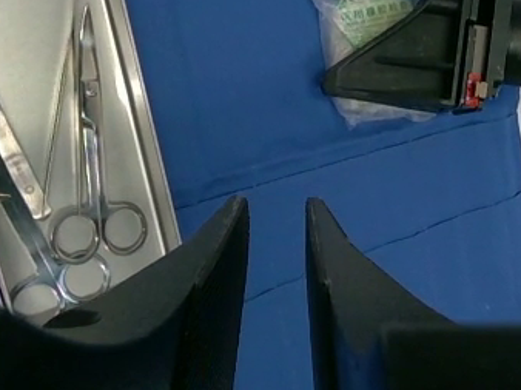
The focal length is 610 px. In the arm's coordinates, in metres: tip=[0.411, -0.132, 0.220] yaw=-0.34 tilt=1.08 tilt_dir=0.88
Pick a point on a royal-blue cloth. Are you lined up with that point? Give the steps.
Royal-blue cloth: at (432, 196)
Where the gripper would land if it went straight down: (86, 199)
Offset right in the picture ~ 0.252 m
Offset up in the picture ~ 0.002 m
Picture right, in the arm's axes = (cos(yaw), sin(yaw)) = (cos(-0.34), sin(-0.34)) = (0.943, -0.333)
Picture up, in the arm's axes = (-sin(yaw), cos(yaw)) = (0.333, 0.943)
Move = offset right * picture right + offset up * picture up = 0.252 * (0.943, -0.333) + 0.002 * (0.333, 0.943) = (0.238, -0.082) m
Goal = tip + move = (0.411, -0.132) + (0.238, -0.082) = (0.649, -0.214) m
Distance to move = sqrt(0.238**2 + (-0.082)**2) = 0.252 m
Lined up (within 0.02 m)? 0.252 >= 0.02, so no
